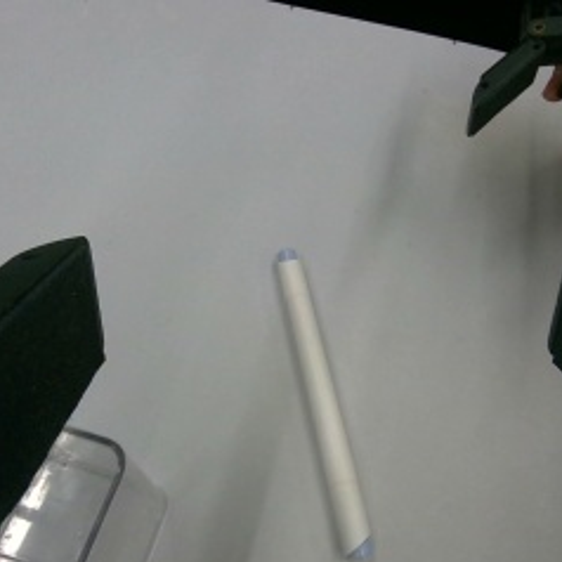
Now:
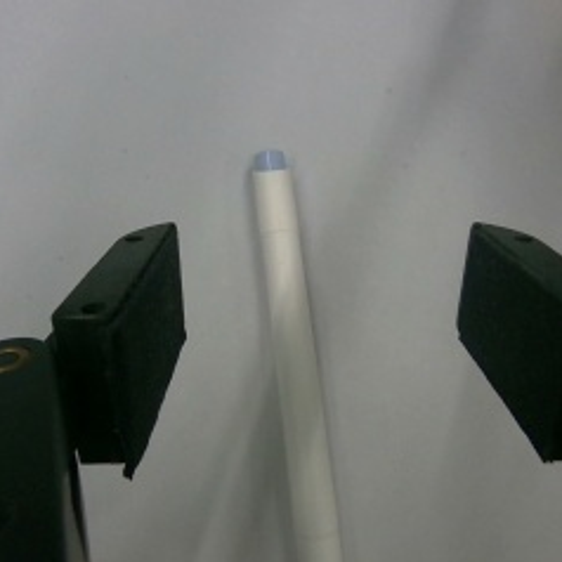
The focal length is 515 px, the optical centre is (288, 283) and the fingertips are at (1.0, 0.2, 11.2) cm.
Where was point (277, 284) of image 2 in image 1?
[299, 331]
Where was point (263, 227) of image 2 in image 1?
[287, 296]
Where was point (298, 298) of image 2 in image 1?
[314, 337]
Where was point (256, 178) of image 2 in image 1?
[279, 266]
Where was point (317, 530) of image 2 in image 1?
[341, 478]
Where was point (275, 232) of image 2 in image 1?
[294, 297]
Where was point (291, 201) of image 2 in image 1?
[303, 278]
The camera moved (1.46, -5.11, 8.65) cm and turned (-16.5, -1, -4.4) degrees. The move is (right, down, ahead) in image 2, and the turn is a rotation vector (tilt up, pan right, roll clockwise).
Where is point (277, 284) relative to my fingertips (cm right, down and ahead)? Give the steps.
Match in image 1: (299, 331)
Lens distortion: small
With the camera's turn undone = (299, 331) rotated by (16.5, 1, 4.4) degrees = (310, 182)
Parallax in y = 182 - 284 = -102 px
Pixels from centre = 182 - 283 = -101 px
Depth = (focal length · move down - pixels from centre · move ahead) / parallax = (515 · (-5.11) - (-101) · 8.65) / (-102) = (-2631.65 - (-873.65)) / (-102) = -1758 / (-102) = 17.2 cm
Right of the camera = (x - centre x) · depth / focal length = (277 - 288) · 17.2 / 515 = -0.4 cm
Down from the camera = (y - centre y) · depth / focal length = (284 - 283) · 17.2 / 515 = 0.0 cm
From the fingertips = (right, down, depth) - fingertips = (-0.4, 0.0, 17.2) - (1.0, 0.2, 11.2) = (-1.4, -0.2, 6.0) cm
Would the fingertips close on that exact spot? no
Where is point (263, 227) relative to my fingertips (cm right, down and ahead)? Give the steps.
Match in image 1: (287, 296)
Lens distortion: small
With the camera's turn undone = (287, 296) rotated by (16.5, 1, 4.4) degrees = (301, 145)
Parallax in y = 145 - 227 = -82 px
Pixels from centre = 145 - 283 = -138 px
Depth = (focal length · move down - pixels from centre · move ahead) / parallax = (515 · (-5.11) - (-138) · 8.65) / (-82) = (-2631.65 - (-1193.7)) / (-82) = -1437.95 / (-82) = 17.5 cm
Right of the camera = (x - centre x) · depth / focal length = (263 - 288) · 17.5 / 515 = -0.8 cm
Down from the camera = (y - centre y) · depth / focal length = (227 - 283) · 17.5 / 515 = -1.9 cm
From the fingertips = (right, down, depth) - fingertips = (-0.8, -1.9, 17.5) - (1.0, 0.2, 11.2) = (-1.8, -2.1, 6.3) cm
Would the fingertips close on that exact spot? no
